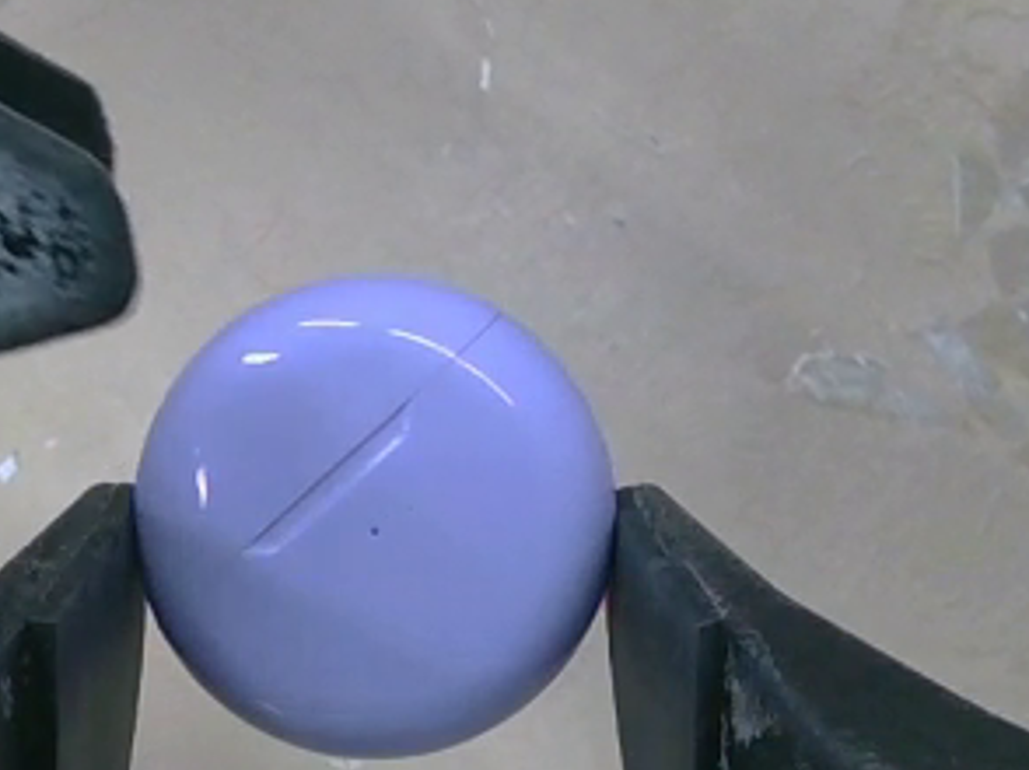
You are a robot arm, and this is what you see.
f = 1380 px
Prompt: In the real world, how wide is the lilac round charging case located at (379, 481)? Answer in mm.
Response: 47 millimeters

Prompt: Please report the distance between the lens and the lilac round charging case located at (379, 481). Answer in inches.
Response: 5.2 inches

